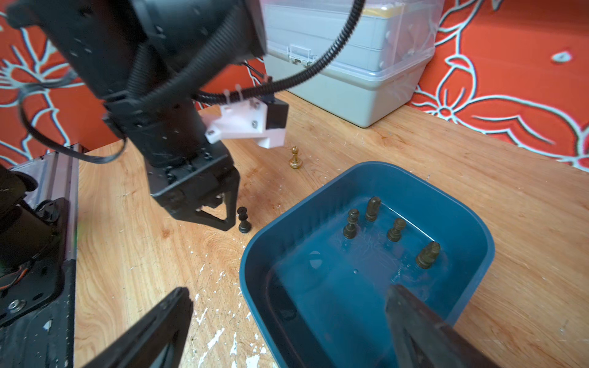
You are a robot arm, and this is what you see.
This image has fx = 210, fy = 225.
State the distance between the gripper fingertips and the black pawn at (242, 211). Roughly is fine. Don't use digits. Twenty centimetres
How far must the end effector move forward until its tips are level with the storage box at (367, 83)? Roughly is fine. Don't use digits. Thirty-eight centimetres
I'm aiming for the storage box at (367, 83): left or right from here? Right
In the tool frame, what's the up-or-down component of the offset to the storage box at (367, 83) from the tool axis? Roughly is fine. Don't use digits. Up by six centimetres
